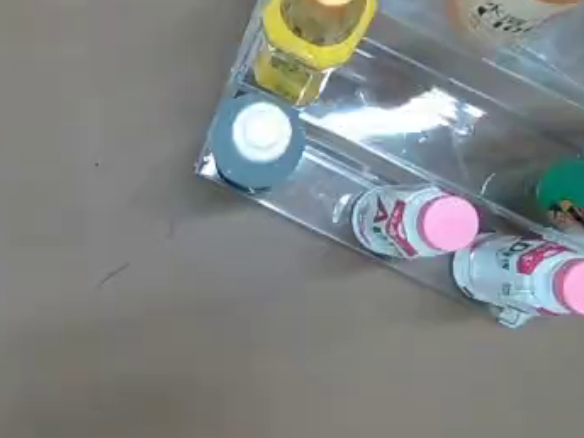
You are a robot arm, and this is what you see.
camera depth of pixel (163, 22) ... 65 centimeters
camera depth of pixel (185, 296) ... 66 centimeters
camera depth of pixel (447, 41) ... 48 centimeters
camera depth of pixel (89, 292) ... 65 centimeters
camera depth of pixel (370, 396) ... 68 centimeters
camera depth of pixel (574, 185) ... 53 centimeters
